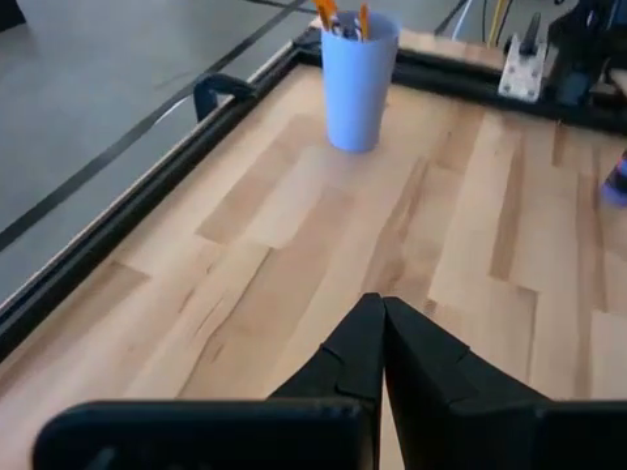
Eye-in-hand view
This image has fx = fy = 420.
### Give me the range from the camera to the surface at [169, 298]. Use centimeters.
35.3

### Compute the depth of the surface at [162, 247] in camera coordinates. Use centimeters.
39.0

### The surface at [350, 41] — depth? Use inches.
14.8

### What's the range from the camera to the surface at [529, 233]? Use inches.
15.5

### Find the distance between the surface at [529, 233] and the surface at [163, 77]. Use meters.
2.257

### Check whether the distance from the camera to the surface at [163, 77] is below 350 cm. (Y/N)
Y

